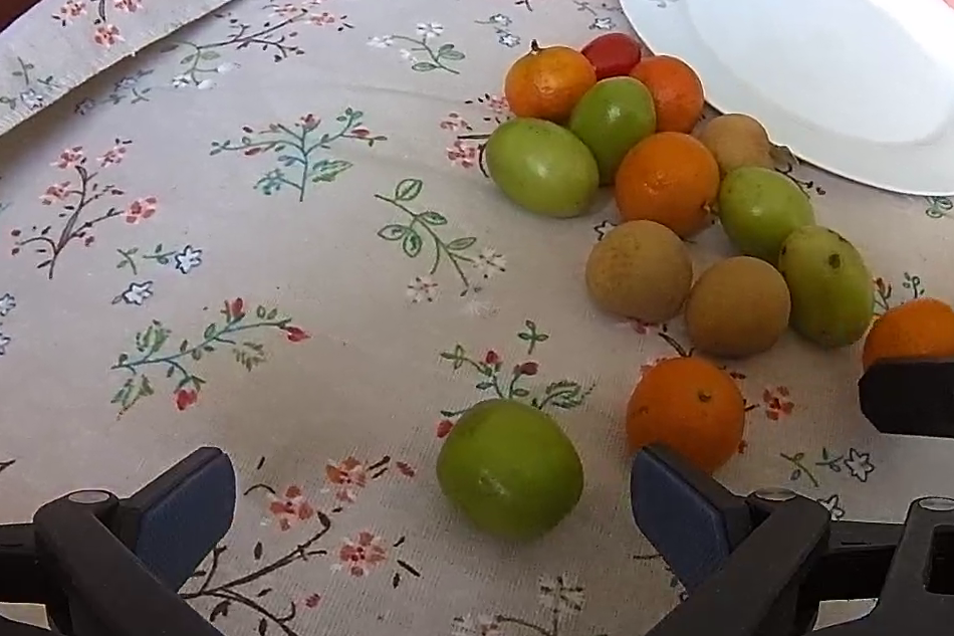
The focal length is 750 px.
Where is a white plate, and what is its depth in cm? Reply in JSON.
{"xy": [806, 33], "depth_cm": 30.5}
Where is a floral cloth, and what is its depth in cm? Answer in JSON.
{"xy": [204, 205], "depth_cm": 23.1}
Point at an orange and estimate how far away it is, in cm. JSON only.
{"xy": [684, 405], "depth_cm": 16.6}
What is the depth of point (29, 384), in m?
0.186
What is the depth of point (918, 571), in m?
0.067
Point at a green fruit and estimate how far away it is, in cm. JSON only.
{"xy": [505, 468], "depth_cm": 15.4}
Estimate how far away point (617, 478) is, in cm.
17.8
